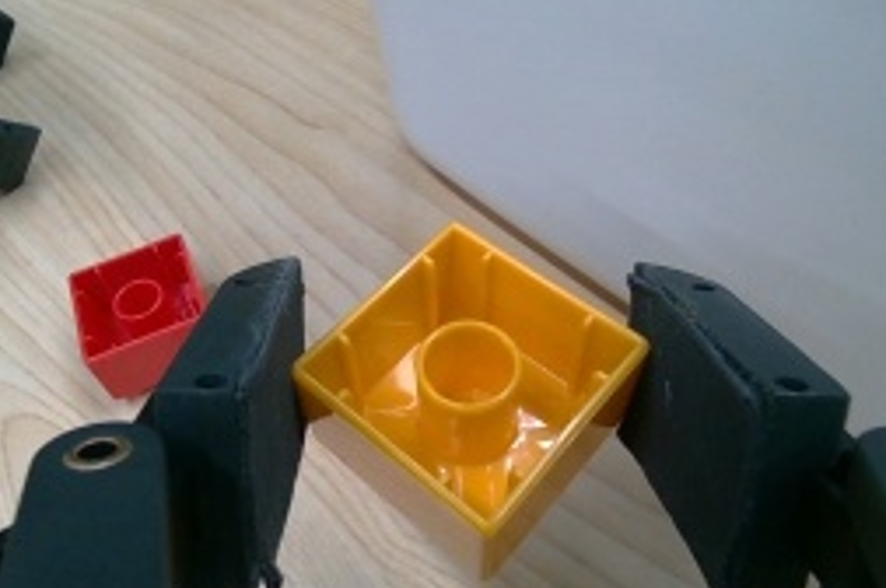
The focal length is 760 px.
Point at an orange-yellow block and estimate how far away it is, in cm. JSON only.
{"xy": [481, 453], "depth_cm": 9.7}
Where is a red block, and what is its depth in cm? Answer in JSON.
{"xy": [134, 295], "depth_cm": 20.0}
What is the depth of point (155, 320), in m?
0.194
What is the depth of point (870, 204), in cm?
11.6
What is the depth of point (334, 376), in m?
0.102
